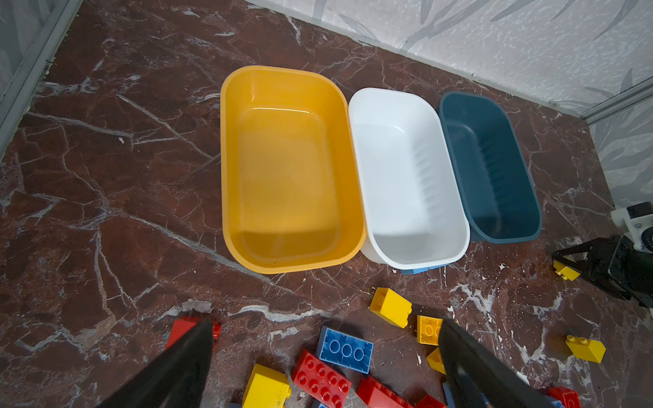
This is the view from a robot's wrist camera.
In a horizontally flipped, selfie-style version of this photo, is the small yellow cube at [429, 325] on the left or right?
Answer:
left
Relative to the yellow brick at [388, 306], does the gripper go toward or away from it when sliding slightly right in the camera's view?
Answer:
toward
